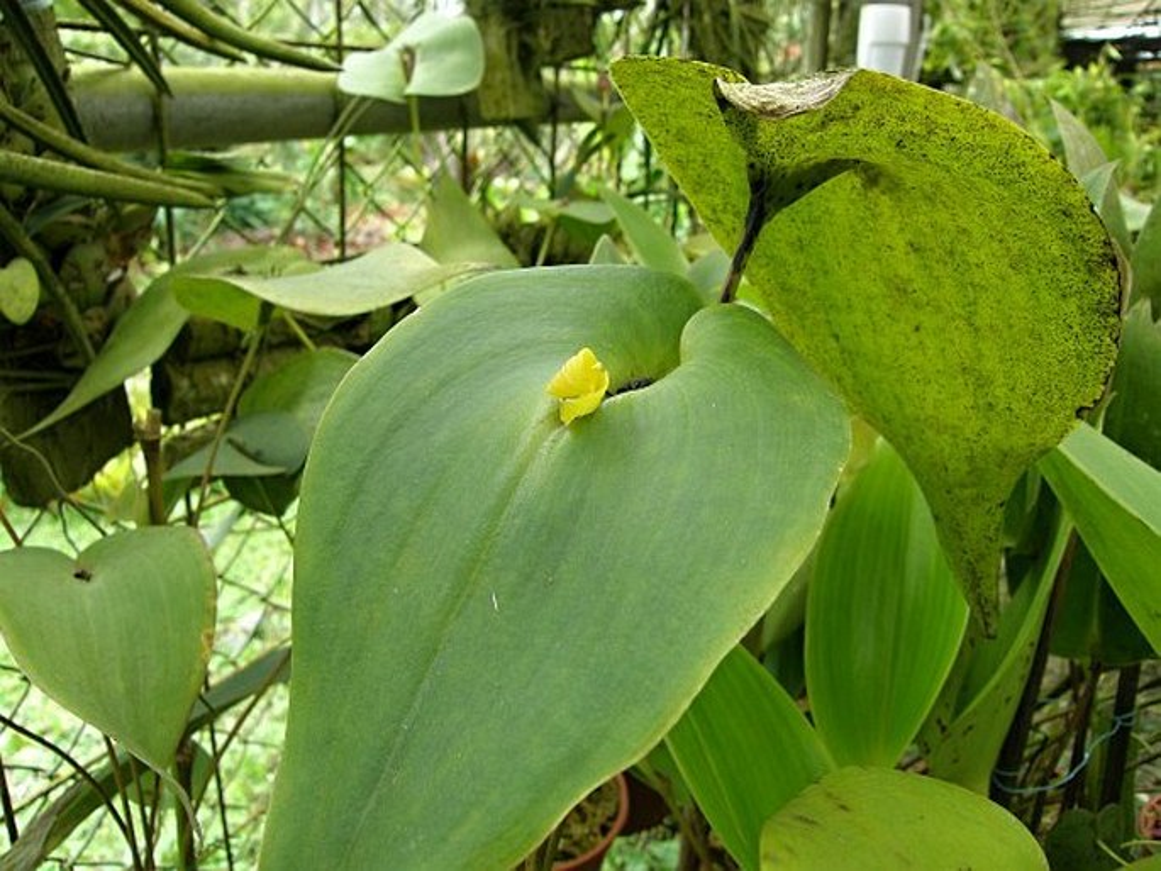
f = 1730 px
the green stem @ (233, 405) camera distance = 75.6 cm
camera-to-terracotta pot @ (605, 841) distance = 87.1 cm
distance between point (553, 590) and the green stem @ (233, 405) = 35.2 cm
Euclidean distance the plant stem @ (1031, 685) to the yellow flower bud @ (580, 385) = 28.1 cm
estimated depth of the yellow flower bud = 46.8 cm
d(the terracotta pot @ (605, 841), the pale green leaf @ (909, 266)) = 45.1 cm
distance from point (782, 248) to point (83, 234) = 39.2 cm
